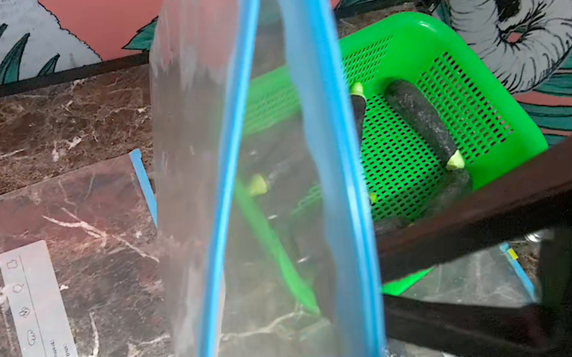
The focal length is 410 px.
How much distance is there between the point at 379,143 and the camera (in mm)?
610

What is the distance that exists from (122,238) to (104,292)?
63mm

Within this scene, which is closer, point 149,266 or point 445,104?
point 149,266

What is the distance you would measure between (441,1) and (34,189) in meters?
0.757

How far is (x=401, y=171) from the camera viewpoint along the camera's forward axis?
599 mm

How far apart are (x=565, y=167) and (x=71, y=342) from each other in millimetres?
435

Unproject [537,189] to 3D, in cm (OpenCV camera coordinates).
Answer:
(5.6, 0.3, 10.6)

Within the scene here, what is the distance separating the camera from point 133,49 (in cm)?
59.5

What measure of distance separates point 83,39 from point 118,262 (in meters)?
0.300

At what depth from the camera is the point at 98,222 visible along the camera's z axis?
449 millimetres

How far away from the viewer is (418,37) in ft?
2.002

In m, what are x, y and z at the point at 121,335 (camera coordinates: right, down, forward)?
(-0.179, 0.160, 0.405)

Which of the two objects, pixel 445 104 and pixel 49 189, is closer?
pixel 49 189

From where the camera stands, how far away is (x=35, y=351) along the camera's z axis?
14.63 inches

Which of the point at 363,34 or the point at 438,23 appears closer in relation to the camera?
the point at 363,34

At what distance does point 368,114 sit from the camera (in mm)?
629

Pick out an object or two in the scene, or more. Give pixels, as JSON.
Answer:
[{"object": "zip-top bag", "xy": [270, 248]}]

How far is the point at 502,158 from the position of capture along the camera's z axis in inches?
23.07
